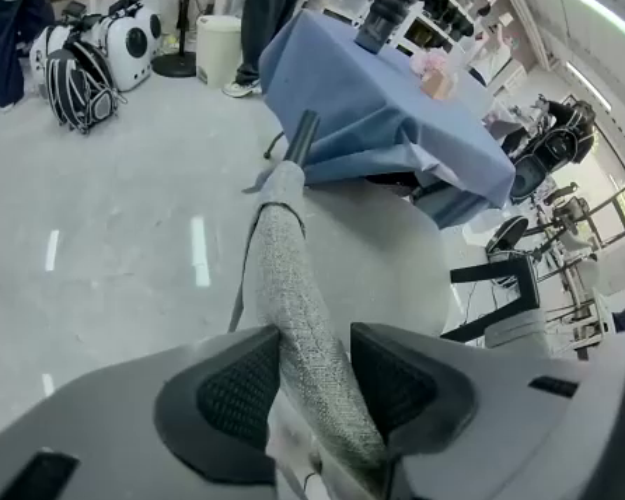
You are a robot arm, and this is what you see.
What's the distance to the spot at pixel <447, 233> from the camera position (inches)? Looks like 51.4 inches.
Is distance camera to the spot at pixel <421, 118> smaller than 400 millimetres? yes
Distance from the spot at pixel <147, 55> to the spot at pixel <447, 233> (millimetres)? ~2245 millimetres
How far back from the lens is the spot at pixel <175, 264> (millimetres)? That's 660 millimetres.
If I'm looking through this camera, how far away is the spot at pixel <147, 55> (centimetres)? Estimated at 74.8 centimetres.
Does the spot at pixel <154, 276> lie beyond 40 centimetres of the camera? yes
